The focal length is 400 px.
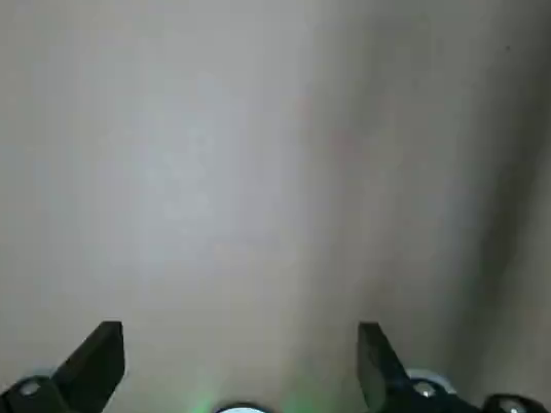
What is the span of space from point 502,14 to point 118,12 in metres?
0.510

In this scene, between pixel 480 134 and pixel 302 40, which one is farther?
pixel 480 134

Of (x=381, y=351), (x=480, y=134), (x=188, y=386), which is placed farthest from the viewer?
(x=188, y=386)

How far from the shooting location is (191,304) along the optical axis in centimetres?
64.2

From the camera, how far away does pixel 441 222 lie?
615 mm

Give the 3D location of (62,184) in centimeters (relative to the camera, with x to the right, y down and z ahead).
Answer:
(-31.6, -3.3, 57.8)

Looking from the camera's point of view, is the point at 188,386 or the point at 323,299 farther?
the point at 188,386

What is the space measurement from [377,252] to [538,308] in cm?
29.1

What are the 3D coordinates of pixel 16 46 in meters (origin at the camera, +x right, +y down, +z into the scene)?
(-0.350, -0.216, 0.522)

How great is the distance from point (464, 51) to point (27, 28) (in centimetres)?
59.1

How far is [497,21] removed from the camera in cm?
53.4

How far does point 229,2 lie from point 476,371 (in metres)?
0.708

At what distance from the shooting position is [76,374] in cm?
10.7

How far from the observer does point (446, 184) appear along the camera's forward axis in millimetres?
597

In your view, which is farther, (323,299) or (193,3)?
(323,299)

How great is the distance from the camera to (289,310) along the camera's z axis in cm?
65.0

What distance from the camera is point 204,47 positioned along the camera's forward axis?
0.531 metres

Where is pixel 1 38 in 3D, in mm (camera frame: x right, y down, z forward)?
(-369, -226, 519)

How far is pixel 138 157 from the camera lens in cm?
57.1

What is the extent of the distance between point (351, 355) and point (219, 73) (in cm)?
50.0

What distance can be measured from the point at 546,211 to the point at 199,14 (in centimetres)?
58.3

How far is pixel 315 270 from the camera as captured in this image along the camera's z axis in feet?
2.070

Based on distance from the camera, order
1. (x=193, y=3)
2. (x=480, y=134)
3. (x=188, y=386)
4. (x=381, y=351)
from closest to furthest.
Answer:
(x=381, y=351)
(x=193, y=3)
(x=480, y=134)
(x=188, y=386)
